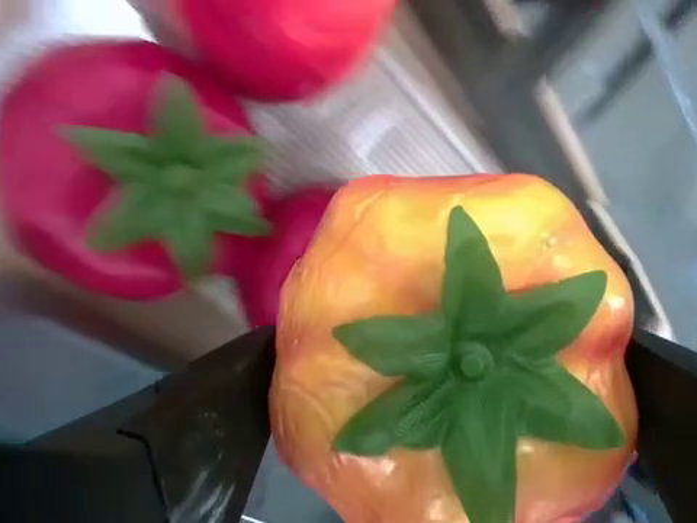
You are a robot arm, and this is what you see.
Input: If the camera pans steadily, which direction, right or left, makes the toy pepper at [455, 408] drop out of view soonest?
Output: Left
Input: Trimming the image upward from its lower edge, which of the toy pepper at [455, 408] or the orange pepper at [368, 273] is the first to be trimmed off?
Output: The toy pepper
